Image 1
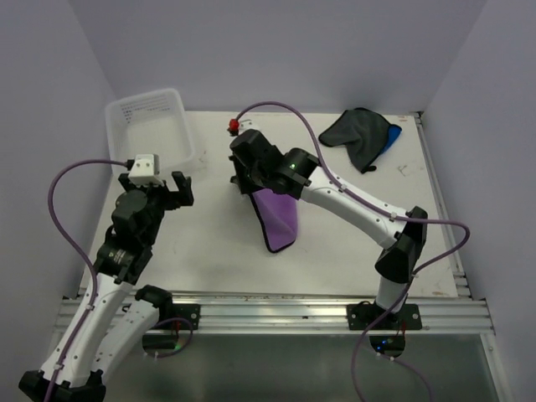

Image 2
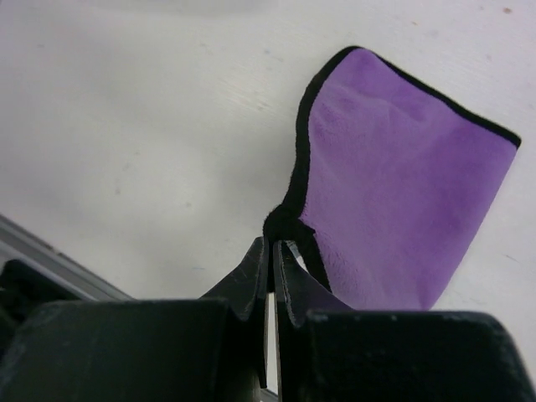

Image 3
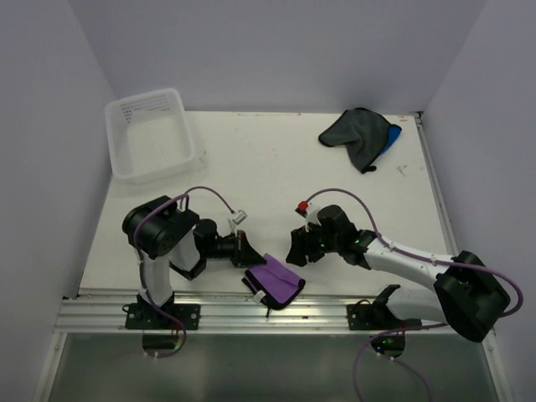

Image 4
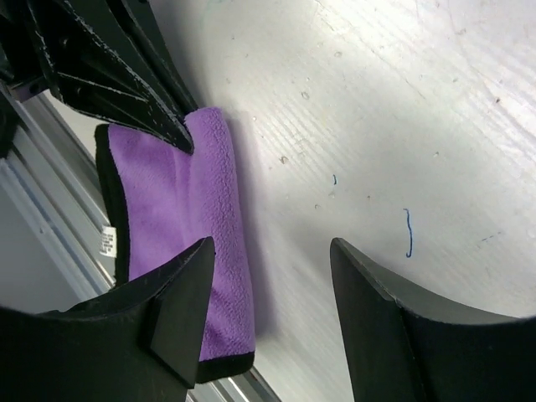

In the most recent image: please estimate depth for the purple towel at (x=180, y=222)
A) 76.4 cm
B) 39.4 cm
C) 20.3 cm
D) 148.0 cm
C)
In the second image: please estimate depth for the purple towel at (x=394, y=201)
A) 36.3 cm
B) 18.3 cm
A)
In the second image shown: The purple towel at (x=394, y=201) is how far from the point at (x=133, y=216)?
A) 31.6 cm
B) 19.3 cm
A)
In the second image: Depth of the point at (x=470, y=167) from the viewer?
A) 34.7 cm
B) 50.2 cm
A)
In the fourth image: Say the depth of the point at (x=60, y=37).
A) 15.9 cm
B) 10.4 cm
A)
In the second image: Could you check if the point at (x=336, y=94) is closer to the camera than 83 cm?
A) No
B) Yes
B)
